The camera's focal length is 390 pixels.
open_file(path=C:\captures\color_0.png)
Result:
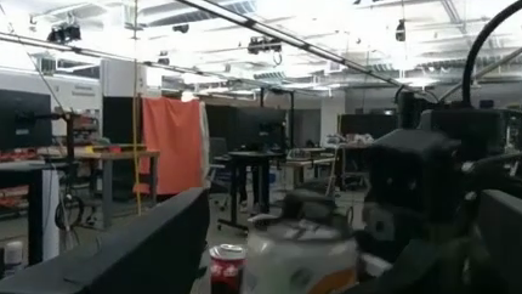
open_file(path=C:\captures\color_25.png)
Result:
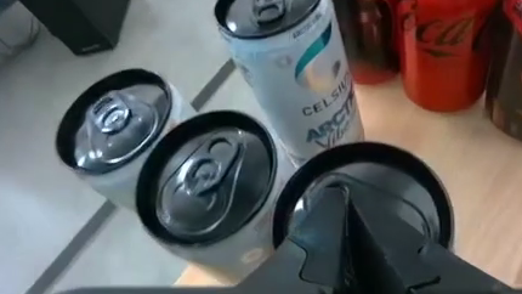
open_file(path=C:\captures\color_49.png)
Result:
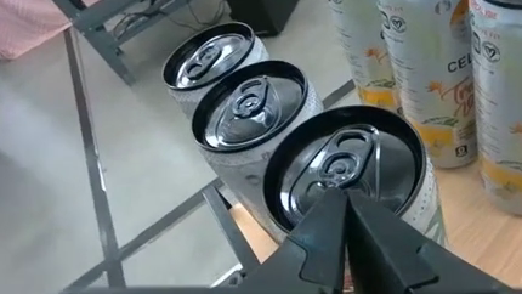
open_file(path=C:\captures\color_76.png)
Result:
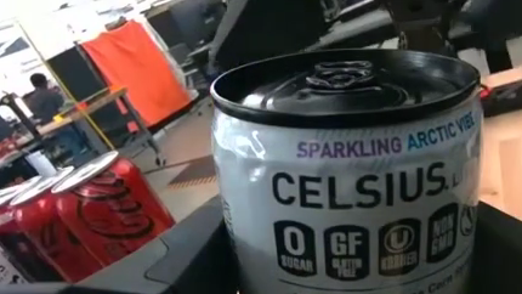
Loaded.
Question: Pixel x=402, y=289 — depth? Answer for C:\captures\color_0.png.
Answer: Pixel x=402, y=289 sits about 0.18 m away.

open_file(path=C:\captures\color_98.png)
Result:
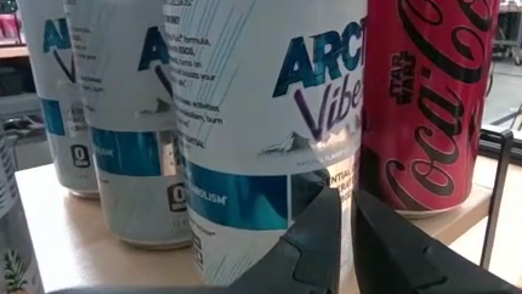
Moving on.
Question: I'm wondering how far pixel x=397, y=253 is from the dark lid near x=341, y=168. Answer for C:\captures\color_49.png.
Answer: Around 0.06 m.

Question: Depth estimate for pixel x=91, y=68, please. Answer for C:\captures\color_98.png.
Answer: Estimated at 0.14 m.

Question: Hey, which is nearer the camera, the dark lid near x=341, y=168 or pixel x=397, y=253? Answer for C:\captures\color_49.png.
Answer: pixel x=397, y=253

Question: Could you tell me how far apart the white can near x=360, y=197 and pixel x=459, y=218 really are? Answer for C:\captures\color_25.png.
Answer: Somewhere around 0.19 m.

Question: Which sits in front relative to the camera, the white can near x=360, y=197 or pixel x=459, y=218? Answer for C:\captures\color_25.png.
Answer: The nearer one is the white can near x=360, y=197.

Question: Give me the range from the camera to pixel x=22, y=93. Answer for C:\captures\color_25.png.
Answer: The depth is 2.31 m.

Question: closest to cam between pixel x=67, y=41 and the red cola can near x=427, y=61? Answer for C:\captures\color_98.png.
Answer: The nearer one is the red cola can near x=427, y=61.

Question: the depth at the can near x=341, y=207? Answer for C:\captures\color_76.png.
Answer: The depth is 0.06 m.

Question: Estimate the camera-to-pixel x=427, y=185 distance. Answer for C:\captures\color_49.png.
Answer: I'd say 0.11 m.

